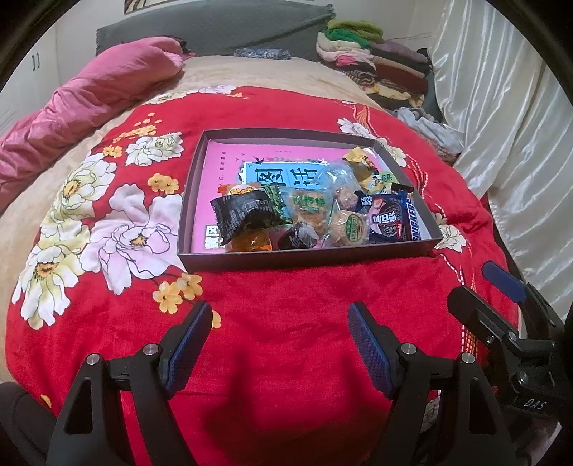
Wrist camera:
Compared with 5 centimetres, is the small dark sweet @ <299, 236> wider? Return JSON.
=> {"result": false}
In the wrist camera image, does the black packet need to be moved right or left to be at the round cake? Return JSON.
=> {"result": "right"}
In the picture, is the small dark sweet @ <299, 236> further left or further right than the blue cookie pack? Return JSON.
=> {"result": "left"}
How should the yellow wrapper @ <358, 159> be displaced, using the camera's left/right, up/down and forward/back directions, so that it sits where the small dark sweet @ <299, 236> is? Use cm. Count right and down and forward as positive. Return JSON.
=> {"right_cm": -7.9, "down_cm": 9.7, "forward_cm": -5.6}
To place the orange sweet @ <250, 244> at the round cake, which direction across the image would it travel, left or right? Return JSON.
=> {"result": "right"}
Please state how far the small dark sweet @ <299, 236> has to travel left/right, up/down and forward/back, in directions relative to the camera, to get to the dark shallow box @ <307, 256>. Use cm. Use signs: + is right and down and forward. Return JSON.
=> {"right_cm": 0.8, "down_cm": 1.8, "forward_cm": 0.6}
